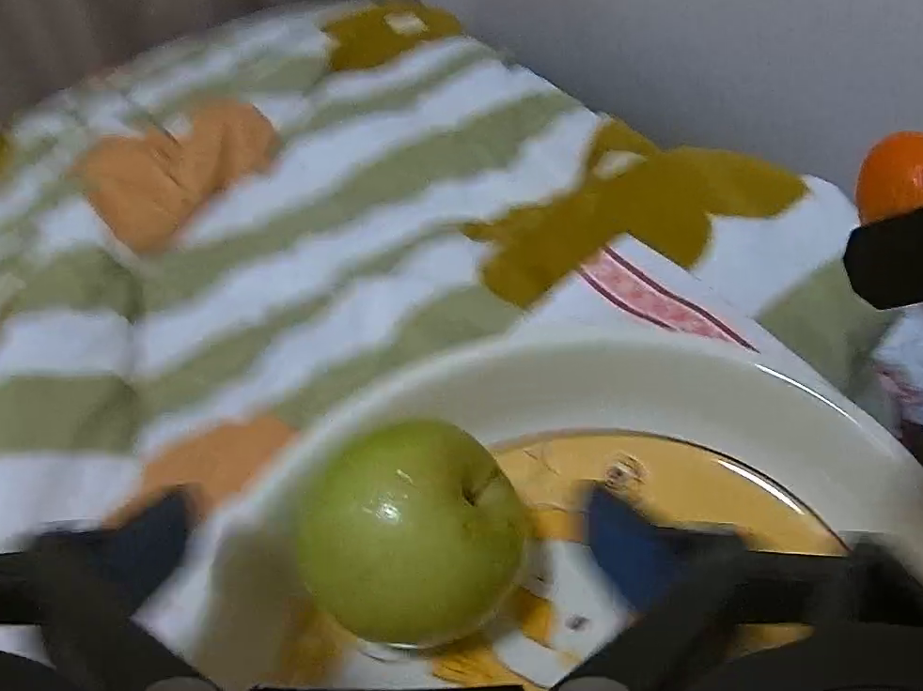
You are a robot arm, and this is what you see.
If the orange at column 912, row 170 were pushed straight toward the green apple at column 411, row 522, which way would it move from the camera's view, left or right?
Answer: left
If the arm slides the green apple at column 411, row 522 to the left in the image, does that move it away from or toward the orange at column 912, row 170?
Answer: away from
